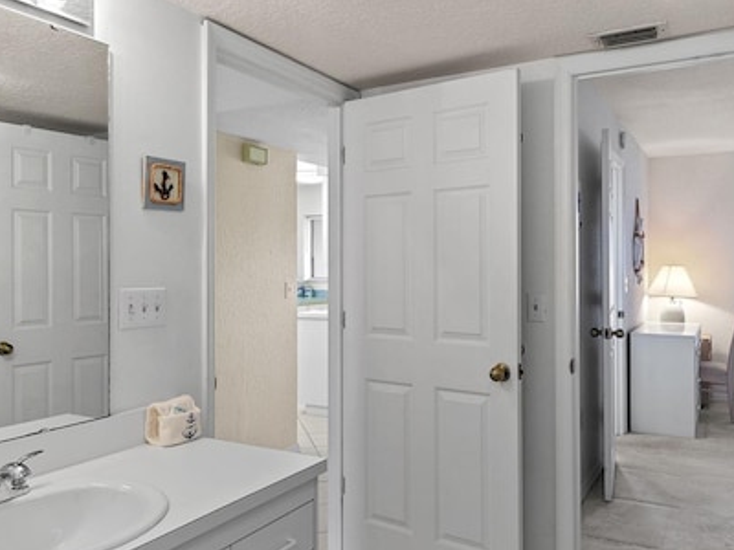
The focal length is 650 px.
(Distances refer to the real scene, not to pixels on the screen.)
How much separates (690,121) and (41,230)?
4.36m

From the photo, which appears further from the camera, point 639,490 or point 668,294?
point 668,294

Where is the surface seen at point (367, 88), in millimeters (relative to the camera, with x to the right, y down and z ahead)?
(7, -862, 2997)

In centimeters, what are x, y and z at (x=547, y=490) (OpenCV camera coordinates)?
(72, 86, 258)

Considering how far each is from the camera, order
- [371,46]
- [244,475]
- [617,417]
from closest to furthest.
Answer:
[244,475]
[371,46]
[617,417]

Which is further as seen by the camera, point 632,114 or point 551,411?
point 632,114

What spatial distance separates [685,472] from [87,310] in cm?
380

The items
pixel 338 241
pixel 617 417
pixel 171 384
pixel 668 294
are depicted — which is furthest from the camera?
pixel 668 294

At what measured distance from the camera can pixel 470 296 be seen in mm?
2505

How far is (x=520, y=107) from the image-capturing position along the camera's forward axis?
2.44m

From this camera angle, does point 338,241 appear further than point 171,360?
Yes

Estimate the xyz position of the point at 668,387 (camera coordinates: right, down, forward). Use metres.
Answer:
(2.30, 0.86, 4.88)

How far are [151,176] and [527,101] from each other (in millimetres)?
1496

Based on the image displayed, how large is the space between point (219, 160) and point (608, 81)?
7.51 feet

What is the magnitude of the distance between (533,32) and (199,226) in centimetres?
134

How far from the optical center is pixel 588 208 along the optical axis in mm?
3824

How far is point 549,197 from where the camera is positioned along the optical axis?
254 centimetres

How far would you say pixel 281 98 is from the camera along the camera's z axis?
11.0ft

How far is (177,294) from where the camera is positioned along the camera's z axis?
6.76 feet

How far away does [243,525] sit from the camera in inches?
59.0

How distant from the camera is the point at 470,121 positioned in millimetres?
2494

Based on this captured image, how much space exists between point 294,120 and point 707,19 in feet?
7.65

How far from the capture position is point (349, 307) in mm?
2849
